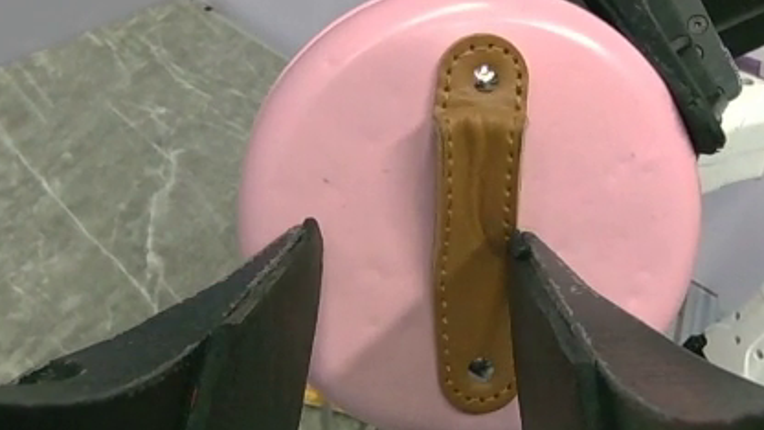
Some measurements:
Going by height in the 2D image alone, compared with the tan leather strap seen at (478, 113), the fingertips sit lower.
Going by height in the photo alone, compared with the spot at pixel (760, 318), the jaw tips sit higher.
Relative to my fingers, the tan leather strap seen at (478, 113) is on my right.
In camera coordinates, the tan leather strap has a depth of 140 mm.
